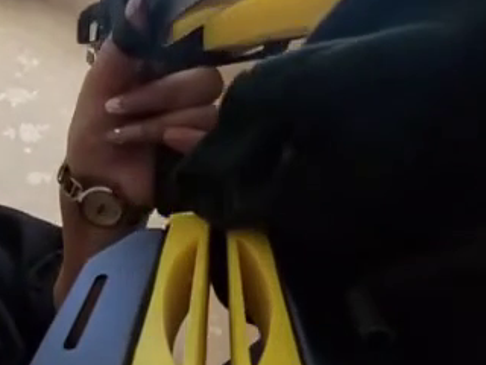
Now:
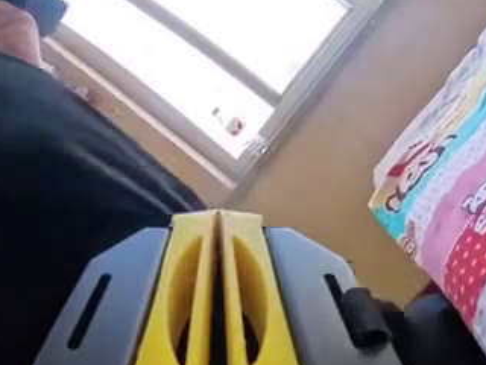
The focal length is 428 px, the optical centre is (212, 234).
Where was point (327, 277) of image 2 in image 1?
moved
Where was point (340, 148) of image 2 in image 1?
out of view
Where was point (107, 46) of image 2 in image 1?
out of view
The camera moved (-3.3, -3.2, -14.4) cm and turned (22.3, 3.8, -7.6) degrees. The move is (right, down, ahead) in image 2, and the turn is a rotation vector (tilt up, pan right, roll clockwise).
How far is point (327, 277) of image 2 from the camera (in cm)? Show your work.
Match in image 1: it moved, so can't triangulate
Depth ≈ 9.5 cm
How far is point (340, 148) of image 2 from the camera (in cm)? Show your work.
Match in image 1: out of view, so can't triangulate
Depth ≈ 146.6 cm
